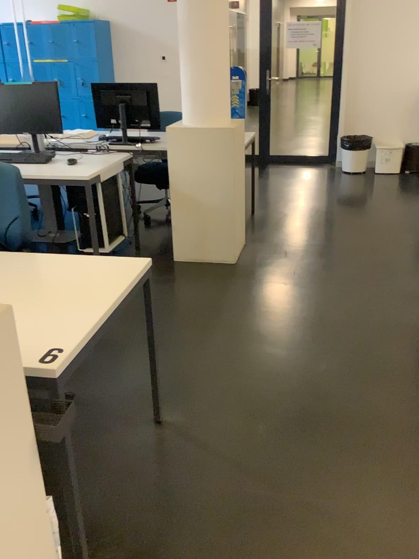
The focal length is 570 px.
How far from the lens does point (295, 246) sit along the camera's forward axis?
435 cm

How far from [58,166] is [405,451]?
9.16 feet

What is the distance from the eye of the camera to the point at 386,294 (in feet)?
11.4

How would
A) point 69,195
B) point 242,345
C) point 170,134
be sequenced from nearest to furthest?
point 242,345 → point 170,134 → point 69,195

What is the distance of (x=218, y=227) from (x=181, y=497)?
91.5 inches

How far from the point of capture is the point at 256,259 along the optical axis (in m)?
4.13

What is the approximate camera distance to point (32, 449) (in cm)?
135

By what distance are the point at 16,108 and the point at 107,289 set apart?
281 cm

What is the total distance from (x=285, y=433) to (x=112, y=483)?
0.71 m

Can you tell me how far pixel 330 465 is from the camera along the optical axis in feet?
6.93

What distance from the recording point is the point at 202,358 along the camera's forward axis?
2.87 m

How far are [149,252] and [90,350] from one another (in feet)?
5.16

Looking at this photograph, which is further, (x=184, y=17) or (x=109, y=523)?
(x=184, y=17)

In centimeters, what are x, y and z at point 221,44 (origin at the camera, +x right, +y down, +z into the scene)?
(8, -155, 374)

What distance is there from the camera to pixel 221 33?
3.72m

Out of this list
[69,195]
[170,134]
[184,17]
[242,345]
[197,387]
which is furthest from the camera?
[69,195]

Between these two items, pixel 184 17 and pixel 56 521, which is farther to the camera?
pixel 184 17

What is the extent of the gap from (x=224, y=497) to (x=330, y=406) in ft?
2.30

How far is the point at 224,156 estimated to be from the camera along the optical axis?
3823 millimetres

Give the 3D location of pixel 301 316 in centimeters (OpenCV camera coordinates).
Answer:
(53, 21, 327)

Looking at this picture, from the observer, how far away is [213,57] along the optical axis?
12.3 ft

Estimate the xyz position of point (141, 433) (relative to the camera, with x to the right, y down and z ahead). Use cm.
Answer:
(-28, 62, 232)

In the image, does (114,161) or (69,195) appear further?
(69,195)
